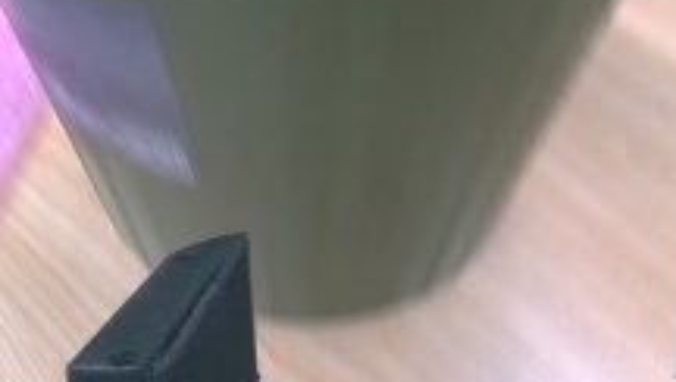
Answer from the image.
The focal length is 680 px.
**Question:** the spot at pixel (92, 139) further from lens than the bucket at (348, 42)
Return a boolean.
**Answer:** true

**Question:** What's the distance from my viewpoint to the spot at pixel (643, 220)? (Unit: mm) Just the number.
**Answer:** 273

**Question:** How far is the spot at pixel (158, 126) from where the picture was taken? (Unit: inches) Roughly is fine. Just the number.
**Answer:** 6

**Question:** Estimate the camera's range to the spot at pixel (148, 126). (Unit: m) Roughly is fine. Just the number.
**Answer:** 0.16

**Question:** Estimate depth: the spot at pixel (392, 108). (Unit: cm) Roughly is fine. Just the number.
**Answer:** 15

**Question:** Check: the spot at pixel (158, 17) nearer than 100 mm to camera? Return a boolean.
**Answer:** false

